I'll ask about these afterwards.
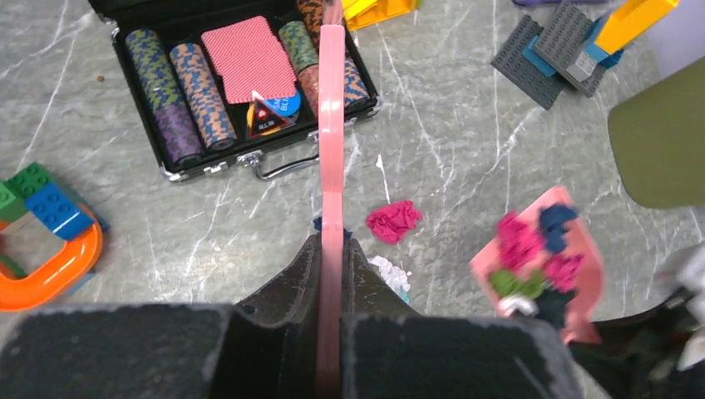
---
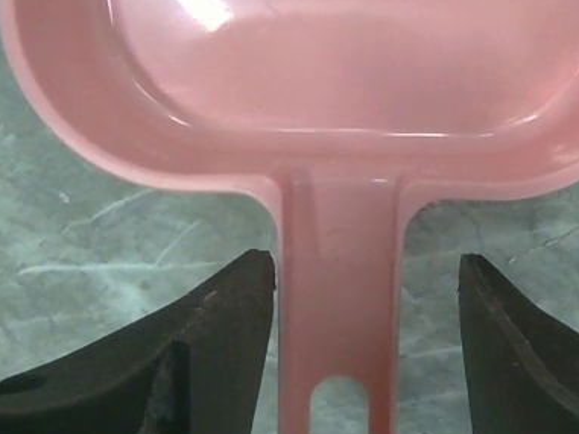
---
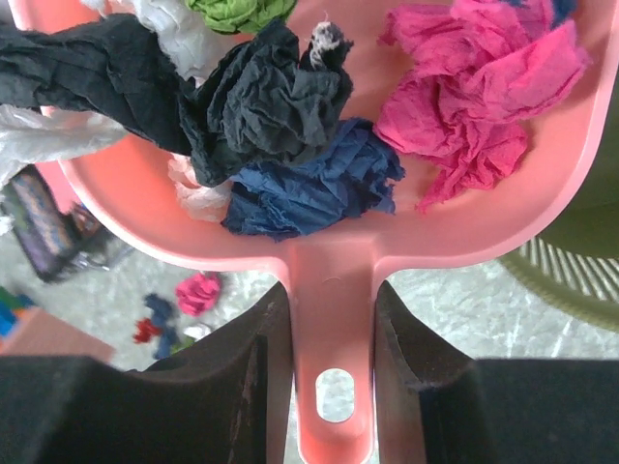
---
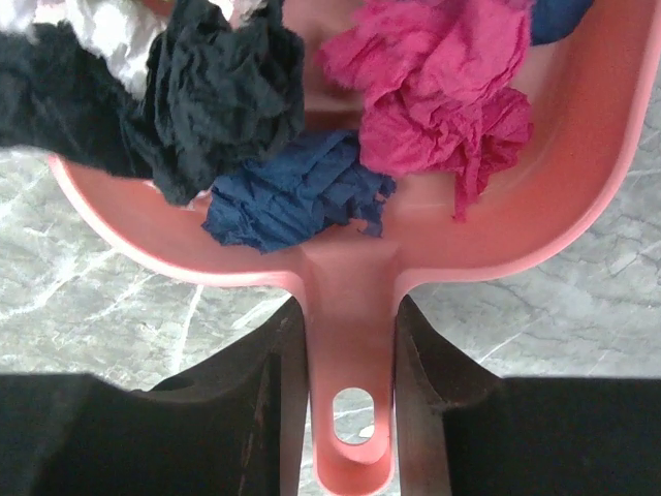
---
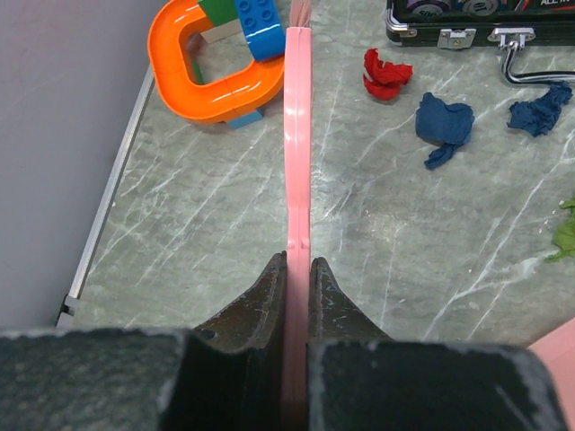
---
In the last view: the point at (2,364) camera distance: 4 centimeters
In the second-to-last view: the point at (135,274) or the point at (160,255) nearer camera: the point at (160,255)
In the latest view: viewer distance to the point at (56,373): 3 centimeters
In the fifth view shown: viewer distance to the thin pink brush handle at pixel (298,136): 12 centimeters
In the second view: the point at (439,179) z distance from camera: 14 centimeters
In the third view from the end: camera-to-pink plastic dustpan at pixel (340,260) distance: 12 centimeters
